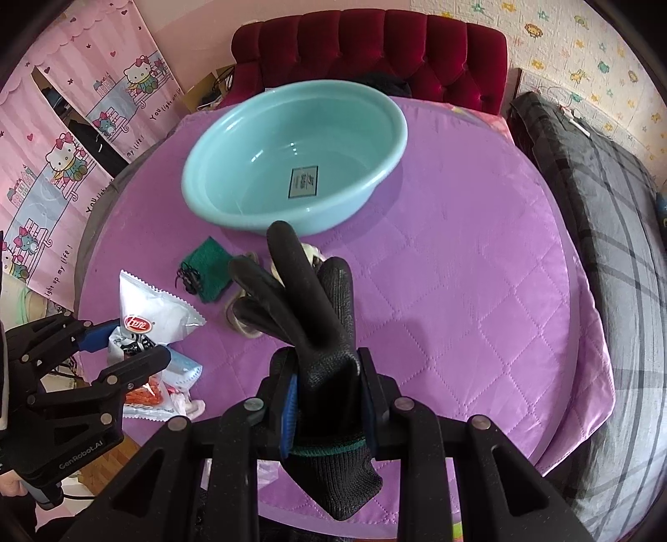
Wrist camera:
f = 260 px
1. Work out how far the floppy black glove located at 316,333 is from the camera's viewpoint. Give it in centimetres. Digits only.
10.6
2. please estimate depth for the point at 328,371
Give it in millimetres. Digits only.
98
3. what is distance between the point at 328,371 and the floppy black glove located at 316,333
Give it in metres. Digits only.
0.017
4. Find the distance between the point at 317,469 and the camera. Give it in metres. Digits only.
0.097
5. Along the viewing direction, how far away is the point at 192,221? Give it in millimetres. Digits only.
346
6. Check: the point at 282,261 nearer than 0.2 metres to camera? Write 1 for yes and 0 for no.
1
